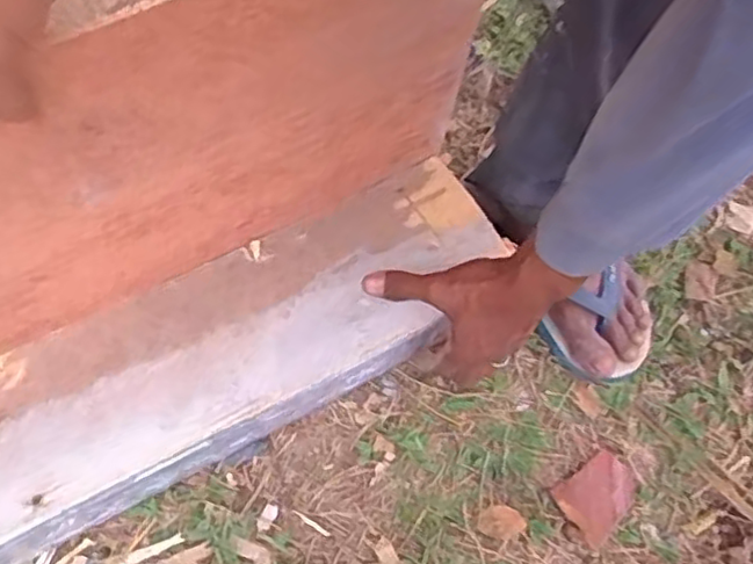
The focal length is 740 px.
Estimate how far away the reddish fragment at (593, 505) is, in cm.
59.8
